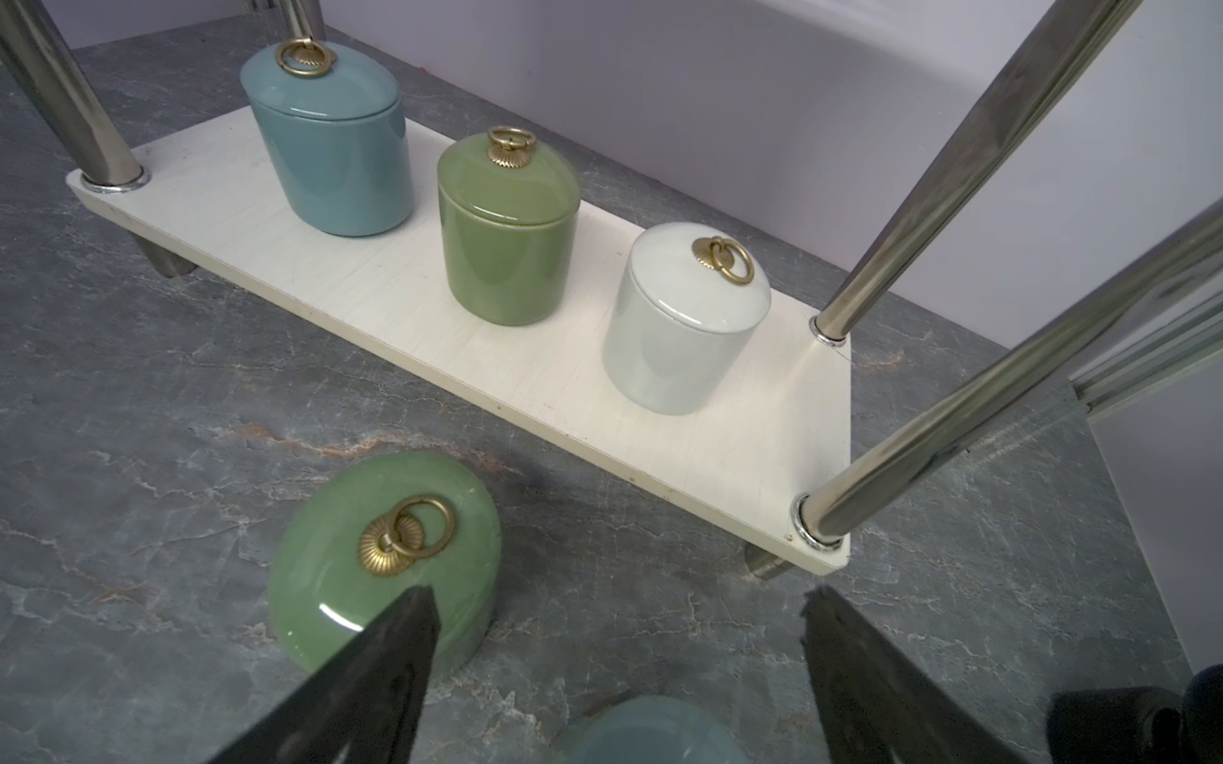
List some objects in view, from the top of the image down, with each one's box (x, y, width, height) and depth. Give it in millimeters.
blue ceramic jar: [240, 39, 173, 197], 223 mm
white metal shelf: [67, 109, 783, 465], 273 mm
green ceramic jar: [438, 127, 143, 198], 212 mm
white ceramic jar: [603, 223, 168, 191], 200 mm
green ceramic jar: [268, 451, 233, 230], 158 mm

